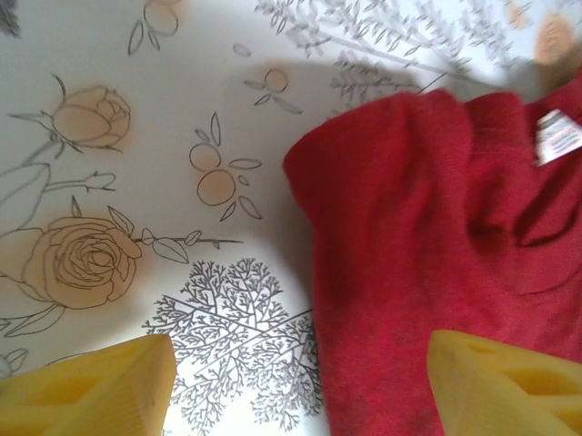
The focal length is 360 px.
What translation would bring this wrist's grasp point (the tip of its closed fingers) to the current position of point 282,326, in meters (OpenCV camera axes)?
(-0.006, 0.005, 0.035)

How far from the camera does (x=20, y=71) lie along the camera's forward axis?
0.089 metres

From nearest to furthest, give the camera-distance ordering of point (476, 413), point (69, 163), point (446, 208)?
1. point (476, 413)
2. point (69, 163)
3. point (446, 208)

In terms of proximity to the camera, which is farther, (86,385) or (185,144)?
(185,144)

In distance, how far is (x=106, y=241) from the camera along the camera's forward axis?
0.100 meters

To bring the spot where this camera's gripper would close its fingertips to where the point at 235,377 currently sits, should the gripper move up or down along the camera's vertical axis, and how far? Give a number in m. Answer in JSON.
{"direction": "down", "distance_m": 0.020}

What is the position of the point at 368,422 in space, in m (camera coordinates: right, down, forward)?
(0.027, 0.075, 0.128)

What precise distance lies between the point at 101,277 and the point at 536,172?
17.3cm

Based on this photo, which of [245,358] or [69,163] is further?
[245,358]

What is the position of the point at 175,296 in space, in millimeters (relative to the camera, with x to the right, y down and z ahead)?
(-37, 24, 110)

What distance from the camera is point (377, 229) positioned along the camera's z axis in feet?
0.365

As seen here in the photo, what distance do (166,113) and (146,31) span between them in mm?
24

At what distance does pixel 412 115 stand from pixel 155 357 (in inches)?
3.98

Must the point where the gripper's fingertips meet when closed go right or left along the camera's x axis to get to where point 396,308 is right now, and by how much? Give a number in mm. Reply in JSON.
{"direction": "right", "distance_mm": 32}

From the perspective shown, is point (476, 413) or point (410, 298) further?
point (410, 298)

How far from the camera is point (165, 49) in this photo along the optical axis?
10.4 cm

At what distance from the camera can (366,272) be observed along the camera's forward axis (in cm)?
11.1

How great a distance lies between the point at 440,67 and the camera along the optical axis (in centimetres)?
15.8

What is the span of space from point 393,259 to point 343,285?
1.9 cm

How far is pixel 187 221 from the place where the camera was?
0.110 m

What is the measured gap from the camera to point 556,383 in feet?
0.223

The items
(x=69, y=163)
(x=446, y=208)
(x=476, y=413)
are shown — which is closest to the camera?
(x=476, y=413)

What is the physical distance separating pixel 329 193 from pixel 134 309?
0.223ft

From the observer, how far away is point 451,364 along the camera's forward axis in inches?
3.16

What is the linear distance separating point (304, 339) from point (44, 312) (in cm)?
8.3

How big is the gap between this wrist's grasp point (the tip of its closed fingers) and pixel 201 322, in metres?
0.038

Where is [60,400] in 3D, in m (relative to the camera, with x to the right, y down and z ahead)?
(-0.048, 0.037, 0.071)
